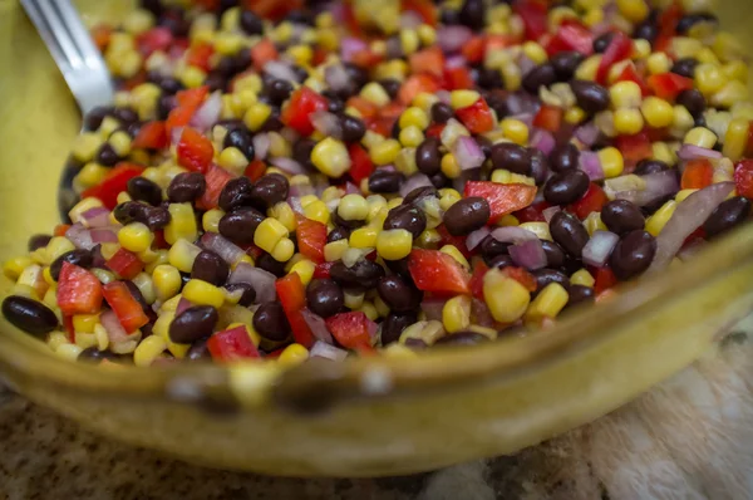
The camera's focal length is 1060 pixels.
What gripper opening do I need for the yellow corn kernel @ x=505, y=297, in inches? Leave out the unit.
0.3
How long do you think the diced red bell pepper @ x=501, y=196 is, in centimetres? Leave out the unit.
1.7
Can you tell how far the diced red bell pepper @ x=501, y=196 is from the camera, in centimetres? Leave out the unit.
25.0
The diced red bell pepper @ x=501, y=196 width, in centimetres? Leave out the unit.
0.8
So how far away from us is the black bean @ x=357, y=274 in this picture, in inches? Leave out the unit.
9.2
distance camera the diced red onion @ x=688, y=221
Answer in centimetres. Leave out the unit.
23.0
